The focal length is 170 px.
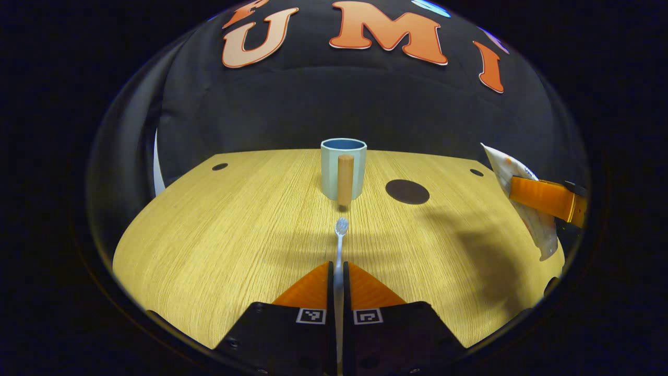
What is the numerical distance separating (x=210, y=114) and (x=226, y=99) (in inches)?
4.20

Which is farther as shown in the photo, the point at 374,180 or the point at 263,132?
the point at 263,132

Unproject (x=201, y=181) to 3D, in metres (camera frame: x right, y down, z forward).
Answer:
(-0.391, -0.037, 0.373)

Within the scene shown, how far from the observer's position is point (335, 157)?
256mm

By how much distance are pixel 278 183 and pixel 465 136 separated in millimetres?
671

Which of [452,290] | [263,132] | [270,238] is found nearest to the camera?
[452,290]

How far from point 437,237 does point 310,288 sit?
224 mm

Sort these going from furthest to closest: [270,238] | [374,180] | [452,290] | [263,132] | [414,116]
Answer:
[263,132], [414,116], [374,180], [270,238], [452,290]

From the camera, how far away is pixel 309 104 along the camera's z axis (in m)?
0.44

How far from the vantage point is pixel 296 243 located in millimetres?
224

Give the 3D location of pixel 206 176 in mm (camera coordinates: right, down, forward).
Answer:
(-396, -57, 399)

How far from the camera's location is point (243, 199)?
1.020ft

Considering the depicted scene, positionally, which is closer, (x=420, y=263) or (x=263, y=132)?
(x=420, y=263)

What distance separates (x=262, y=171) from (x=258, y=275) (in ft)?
1.07

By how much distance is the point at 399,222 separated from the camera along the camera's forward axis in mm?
260

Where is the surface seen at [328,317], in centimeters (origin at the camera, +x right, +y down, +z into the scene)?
(-0.3, 7.0, 6.1)

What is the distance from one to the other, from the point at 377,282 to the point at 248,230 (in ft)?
0.72

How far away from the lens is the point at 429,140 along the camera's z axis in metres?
0.50

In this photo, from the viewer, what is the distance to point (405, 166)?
0.44 meters

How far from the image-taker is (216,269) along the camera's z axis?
16.7 centimetres

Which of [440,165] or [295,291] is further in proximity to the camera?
[440,165]

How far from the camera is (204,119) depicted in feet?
1.45

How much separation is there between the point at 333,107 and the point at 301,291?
0.51m
